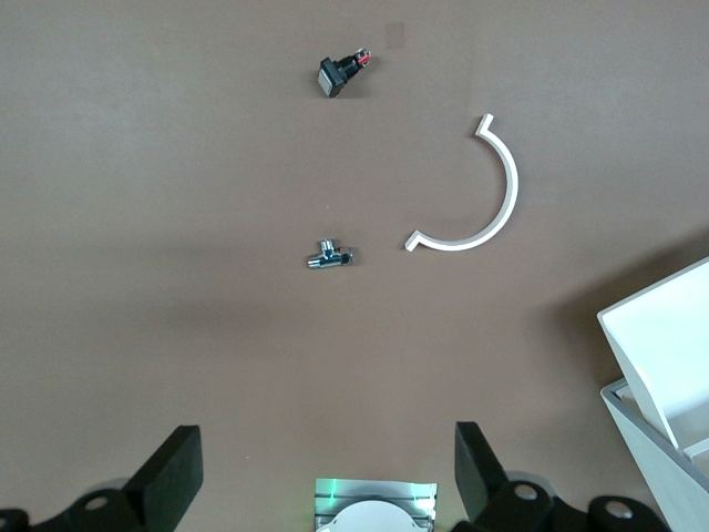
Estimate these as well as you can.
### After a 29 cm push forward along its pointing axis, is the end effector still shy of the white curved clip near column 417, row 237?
yes

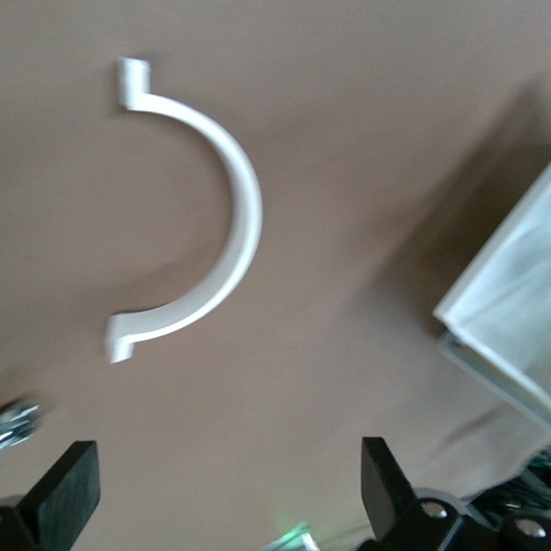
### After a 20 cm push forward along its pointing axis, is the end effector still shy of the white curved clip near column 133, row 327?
no

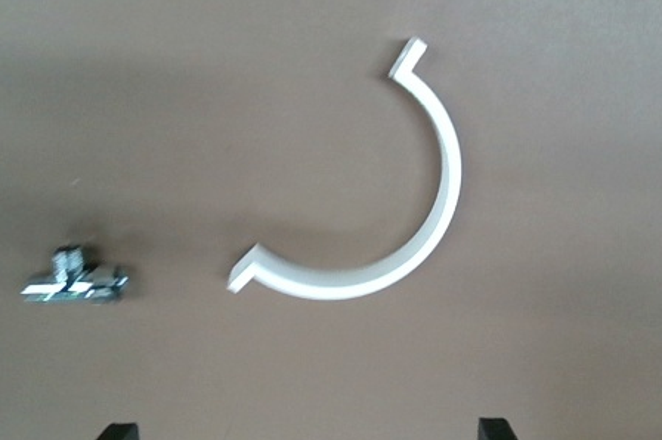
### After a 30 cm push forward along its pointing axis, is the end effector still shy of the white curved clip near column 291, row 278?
no

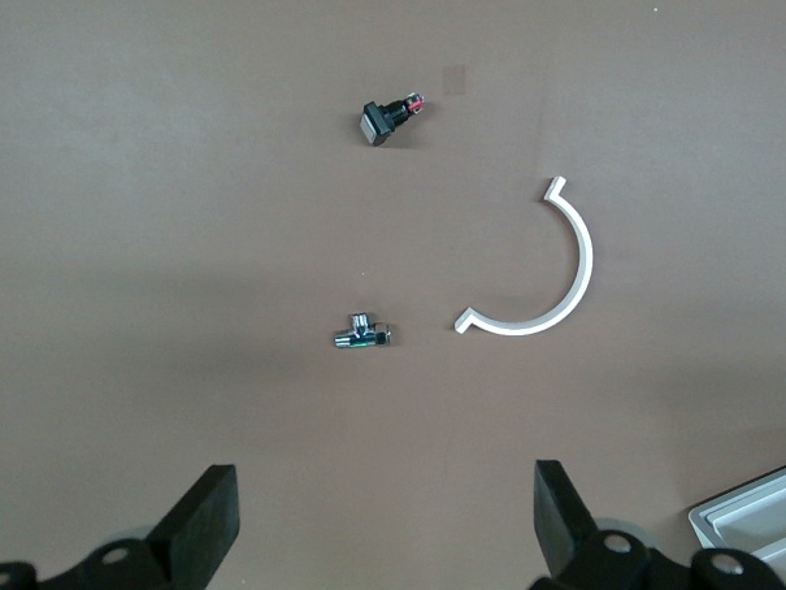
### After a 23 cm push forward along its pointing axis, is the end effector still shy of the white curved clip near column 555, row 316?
yes

